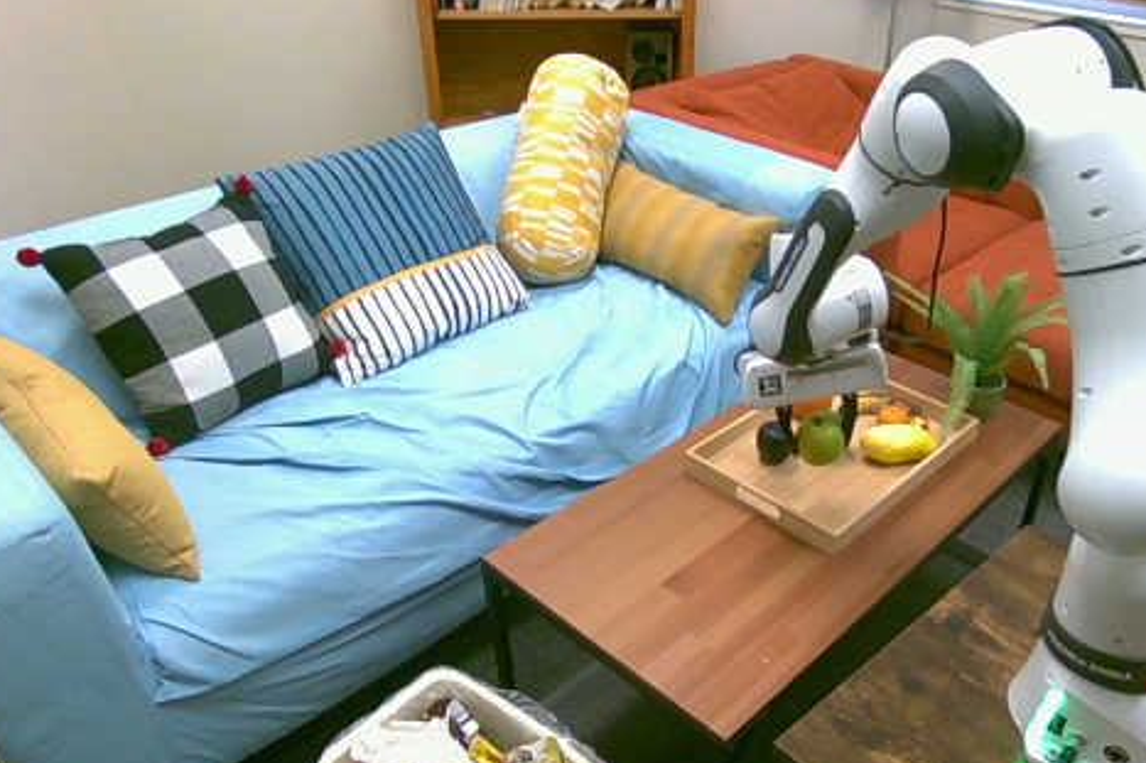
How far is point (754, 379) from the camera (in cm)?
132.6
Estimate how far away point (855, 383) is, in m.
1.342
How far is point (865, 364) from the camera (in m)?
1.329
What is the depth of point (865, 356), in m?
1.323
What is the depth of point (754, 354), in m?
1.324
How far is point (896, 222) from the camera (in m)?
1.003
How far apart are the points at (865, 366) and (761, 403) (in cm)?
14.8
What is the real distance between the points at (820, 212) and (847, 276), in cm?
15.2
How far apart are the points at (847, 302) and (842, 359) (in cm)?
17.9
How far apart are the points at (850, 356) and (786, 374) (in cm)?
8.8
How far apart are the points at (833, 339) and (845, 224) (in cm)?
18.1
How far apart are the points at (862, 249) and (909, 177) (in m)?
0.094
